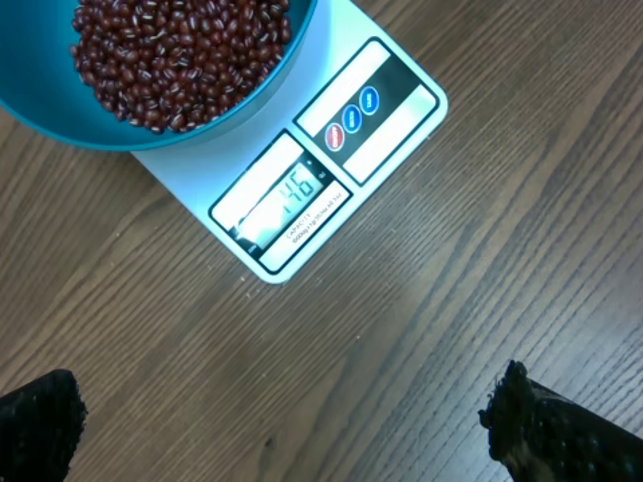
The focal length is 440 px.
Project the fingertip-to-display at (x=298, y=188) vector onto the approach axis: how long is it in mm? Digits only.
172
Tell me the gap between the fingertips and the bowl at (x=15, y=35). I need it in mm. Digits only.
229
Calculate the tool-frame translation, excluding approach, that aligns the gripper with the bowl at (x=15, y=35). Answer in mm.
140 to the left and 71 up
